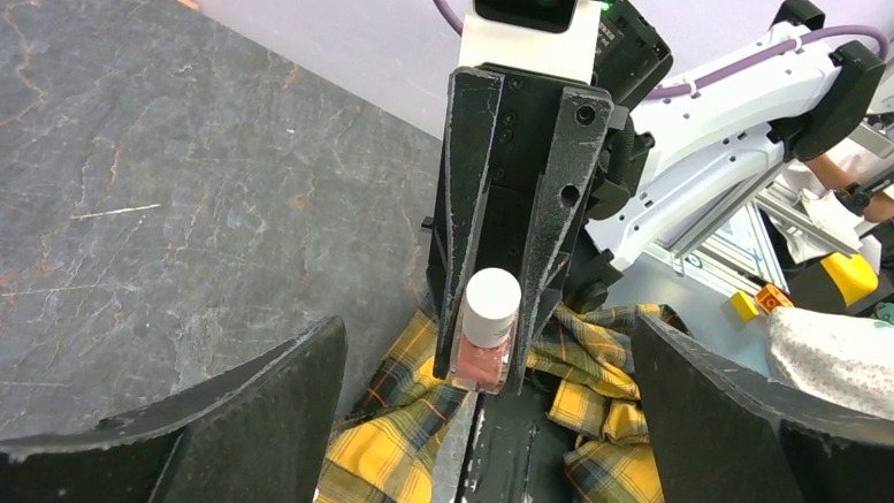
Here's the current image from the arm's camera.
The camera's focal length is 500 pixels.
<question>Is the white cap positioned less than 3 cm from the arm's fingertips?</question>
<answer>yes</answer>
